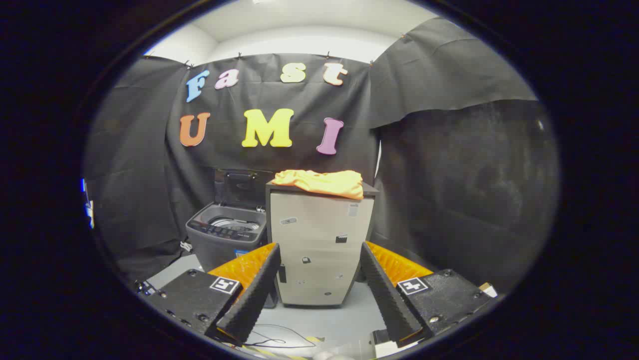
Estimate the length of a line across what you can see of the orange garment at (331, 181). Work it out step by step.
Real span ~ 30.2 cm
Edges: (278, 173), (362, 186)
Apparent span = sqrt((362 - 278)**2 + (186 - 173)**2) = 85 px
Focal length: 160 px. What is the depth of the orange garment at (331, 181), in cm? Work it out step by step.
Distance = focal length * real span / apparent span = 160 * 30.2 / 85 = 56.8 cm
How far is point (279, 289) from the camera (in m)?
0.638
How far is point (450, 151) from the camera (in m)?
0.483
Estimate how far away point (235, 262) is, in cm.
9.8
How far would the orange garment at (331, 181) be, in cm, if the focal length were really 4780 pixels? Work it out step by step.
Distance = focal length * real span / apparent span = 4780 * 30.2 / 85 = 1698.3 cm
